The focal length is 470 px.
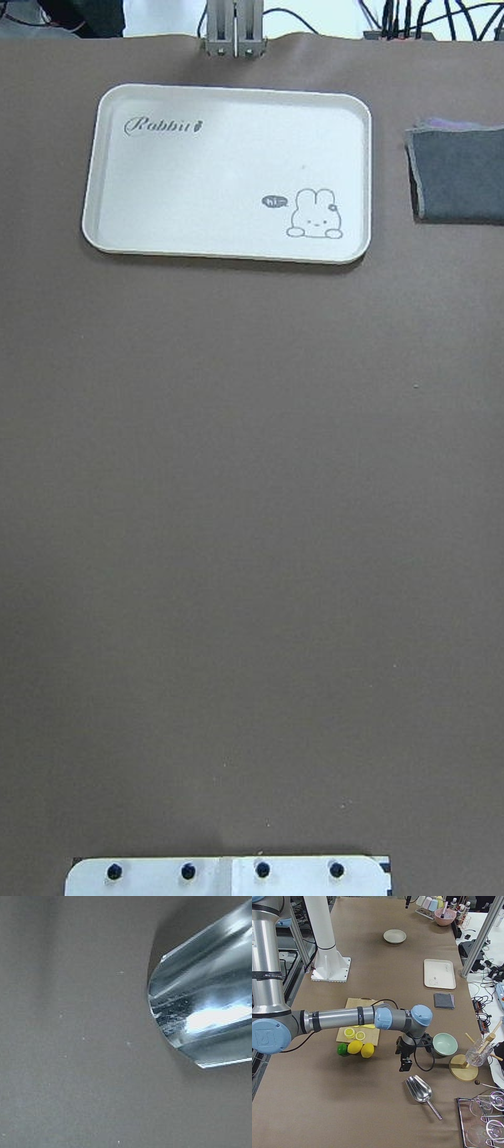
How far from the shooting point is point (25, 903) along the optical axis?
26.0 centimetres

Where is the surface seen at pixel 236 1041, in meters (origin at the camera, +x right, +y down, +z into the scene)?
(0.064, 0.012, 0.274)

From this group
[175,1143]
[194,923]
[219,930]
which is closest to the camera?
[219,930]

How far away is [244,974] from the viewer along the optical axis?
26.2 cm

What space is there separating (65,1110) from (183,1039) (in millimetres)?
83

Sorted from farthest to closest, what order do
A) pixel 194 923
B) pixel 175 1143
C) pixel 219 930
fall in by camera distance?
1. pixel 175 1143
2. pixel 194 923
3. pixel 219 930

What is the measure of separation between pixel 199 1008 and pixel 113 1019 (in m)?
0.051

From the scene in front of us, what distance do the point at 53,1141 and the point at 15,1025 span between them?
0.075 m

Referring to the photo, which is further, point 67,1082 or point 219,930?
point 67,1082

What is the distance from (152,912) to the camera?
10.68 inches

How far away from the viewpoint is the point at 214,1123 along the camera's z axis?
0.989 feet

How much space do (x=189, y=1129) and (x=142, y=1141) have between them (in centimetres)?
3.0

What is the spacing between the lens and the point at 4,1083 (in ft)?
0.909

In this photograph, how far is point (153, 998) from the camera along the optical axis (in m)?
0.274

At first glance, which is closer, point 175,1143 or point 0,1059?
point 0,1059

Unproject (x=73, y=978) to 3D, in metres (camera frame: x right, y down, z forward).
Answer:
(-0.030, -0.025, 0.271)

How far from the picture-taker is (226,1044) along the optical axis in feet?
0.900

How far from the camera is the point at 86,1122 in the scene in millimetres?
289

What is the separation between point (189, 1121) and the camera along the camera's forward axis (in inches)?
11.76

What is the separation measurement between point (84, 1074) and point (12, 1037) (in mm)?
48

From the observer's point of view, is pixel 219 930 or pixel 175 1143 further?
pixel 175 1143

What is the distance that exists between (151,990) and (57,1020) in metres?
0.057

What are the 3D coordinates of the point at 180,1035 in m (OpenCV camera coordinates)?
(0.032, 0.008, 0.277)
